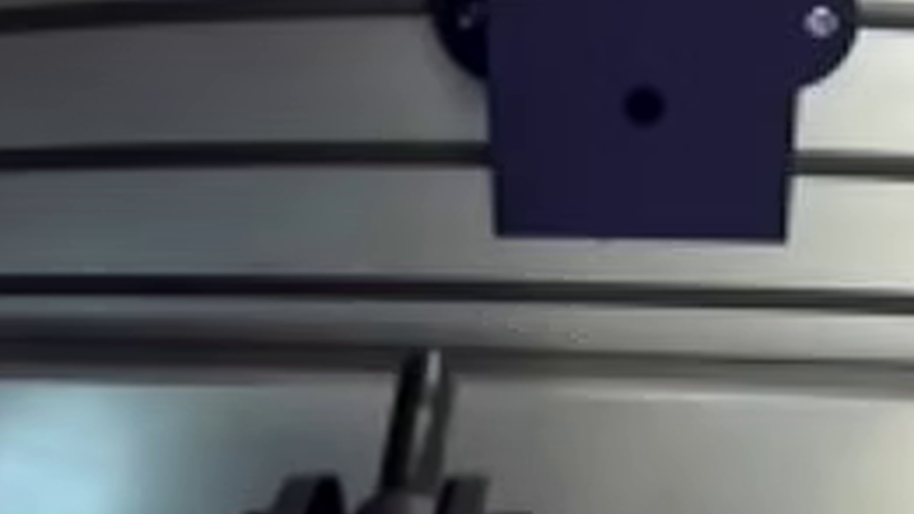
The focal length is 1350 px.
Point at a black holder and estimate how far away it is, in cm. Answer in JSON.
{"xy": [639, 12], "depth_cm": 30.1}
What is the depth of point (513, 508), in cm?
47.8
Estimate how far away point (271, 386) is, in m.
0.441
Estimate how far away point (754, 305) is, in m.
0.436
